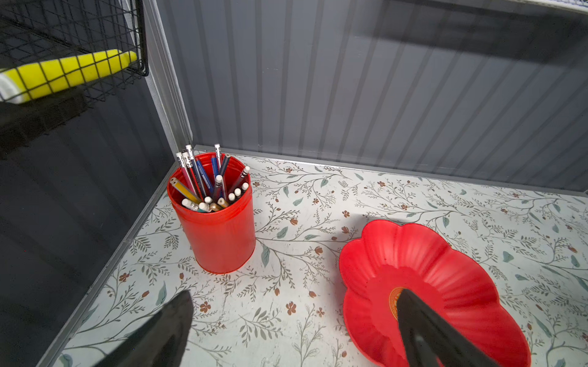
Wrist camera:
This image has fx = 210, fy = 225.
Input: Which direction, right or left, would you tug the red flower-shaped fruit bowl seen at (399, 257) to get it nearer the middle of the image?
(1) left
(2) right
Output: 1
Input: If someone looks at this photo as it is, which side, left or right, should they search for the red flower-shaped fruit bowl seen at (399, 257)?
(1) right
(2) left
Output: 1
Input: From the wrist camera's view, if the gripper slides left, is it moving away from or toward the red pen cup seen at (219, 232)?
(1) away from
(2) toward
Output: 2
